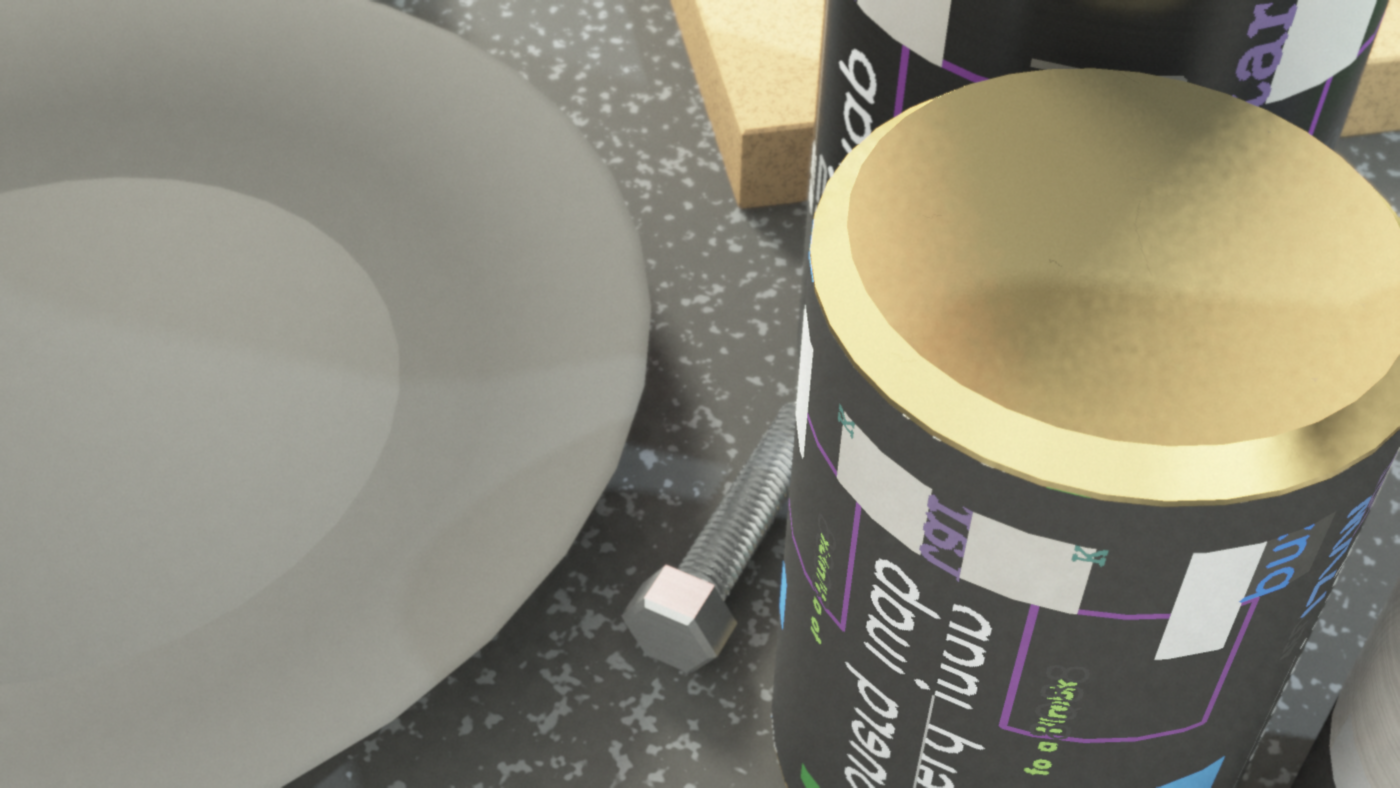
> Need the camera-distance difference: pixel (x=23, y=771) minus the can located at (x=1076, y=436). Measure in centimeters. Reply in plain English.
8.0 centimeters farther.
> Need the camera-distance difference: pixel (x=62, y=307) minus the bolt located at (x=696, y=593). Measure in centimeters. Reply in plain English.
6.0 centimeters farther.
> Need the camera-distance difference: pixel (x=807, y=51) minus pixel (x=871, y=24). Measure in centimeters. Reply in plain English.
11.5 centimeters farther.
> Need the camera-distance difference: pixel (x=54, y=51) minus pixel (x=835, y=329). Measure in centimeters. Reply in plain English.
18.3 centimeters farther.
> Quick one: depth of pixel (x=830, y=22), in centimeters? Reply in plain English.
Roughly 27.6 centimeters from the viewpoint.
